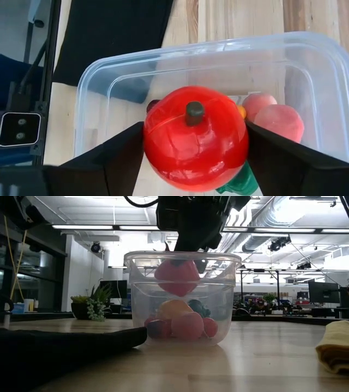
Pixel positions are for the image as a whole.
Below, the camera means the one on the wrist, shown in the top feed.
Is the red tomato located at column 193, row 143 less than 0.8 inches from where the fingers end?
No
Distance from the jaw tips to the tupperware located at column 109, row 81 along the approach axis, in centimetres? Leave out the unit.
5.4
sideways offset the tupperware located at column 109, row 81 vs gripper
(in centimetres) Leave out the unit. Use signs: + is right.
-7.0
